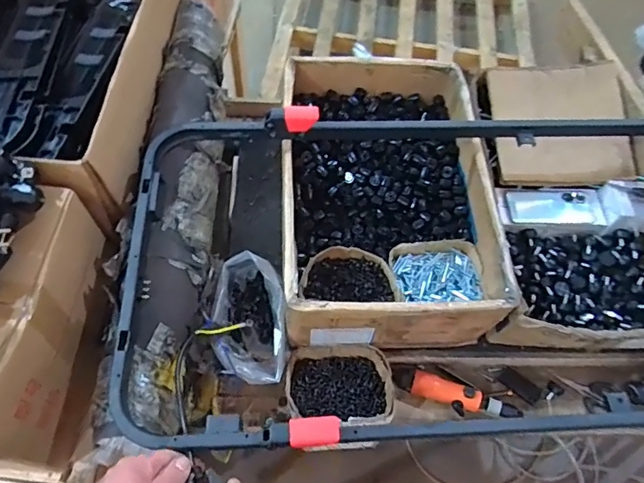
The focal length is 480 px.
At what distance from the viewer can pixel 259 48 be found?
7.109 ft

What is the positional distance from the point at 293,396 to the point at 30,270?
1.355 ft

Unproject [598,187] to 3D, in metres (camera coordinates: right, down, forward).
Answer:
(0.542, -0.105, 0.940)

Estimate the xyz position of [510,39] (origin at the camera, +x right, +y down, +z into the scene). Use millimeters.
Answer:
(944, -1009, 2405)

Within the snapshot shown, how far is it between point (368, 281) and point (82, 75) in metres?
0.630

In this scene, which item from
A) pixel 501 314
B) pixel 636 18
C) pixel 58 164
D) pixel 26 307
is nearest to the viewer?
pixel 26 307

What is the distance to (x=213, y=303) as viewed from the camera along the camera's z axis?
2.535ft

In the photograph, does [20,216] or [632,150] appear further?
[632,150]

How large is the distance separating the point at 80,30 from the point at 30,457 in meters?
0.750

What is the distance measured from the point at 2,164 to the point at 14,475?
18.77 inches

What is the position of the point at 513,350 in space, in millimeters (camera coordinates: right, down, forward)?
(349, 200, 876)

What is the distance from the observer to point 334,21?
2.254 m

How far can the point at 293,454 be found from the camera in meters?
1.351

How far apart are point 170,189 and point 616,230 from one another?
2.689 ft

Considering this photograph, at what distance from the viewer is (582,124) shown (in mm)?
841

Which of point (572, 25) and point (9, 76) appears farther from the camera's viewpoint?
point (572, 25)

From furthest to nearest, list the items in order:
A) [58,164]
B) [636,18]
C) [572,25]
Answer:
[572,25], [636,18], [58,164]

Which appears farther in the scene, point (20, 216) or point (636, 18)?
point (636, 18)

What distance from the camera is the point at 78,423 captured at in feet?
2.493

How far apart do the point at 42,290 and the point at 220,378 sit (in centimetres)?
33.0

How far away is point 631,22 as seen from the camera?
45.88 inches

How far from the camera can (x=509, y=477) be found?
134.1 cm

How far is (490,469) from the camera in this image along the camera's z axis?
4.461 feet
